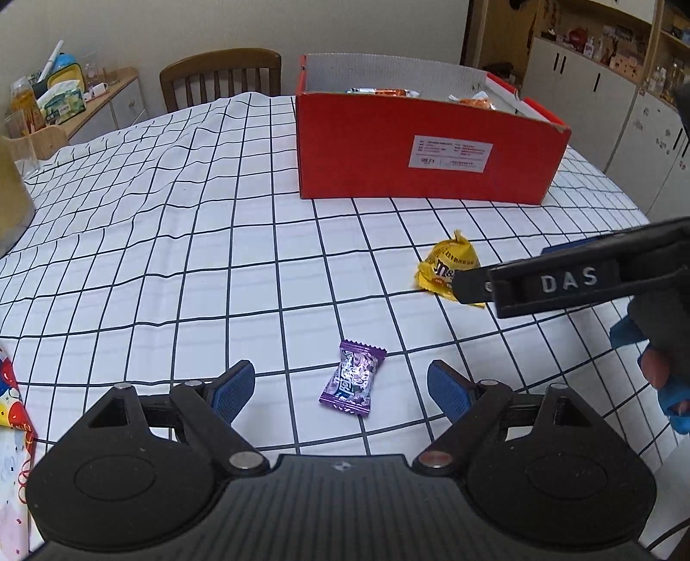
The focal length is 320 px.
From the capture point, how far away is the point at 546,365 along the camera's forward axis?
19.3 cm

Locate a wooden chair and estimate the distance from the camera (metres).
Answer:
(220, 73), 0.898 metres

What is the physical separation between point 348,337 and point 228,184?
21.7cm

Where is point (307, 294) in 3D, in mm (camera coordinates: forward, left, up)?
(229, 24, -5)

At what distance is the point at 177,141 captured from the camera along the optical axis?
1.261 feet

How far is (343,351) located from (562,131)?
295mm

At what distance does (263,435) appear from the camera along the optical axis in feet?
0.54

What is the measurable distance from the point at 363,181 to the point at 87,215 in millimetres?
322

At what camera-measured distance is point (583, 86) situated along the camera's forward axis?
1354 millimetres

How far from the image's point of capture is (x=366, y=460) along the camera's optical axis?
60 mm

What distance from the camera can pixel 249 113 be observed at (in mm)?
453

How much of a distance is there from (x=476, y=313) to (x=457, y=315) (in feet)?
0.05

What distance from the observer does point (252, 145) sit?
37.6cm

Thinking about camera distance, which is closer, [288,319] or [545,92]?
[288,319]

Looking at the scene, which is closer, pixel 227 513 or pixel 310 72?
pixel 227 513

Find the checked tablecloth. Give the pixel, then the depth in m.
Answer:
[181,241], 0.259 m

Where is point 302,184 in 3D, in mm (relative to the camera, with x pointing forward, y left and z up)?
(286, 35, 95)

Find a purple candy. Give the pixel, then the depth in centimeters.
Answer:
[353,377], 18.0 centimeters

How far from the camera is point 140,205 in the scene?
0.966ft

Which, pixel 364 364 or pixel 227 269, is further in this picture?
pixel 227 269
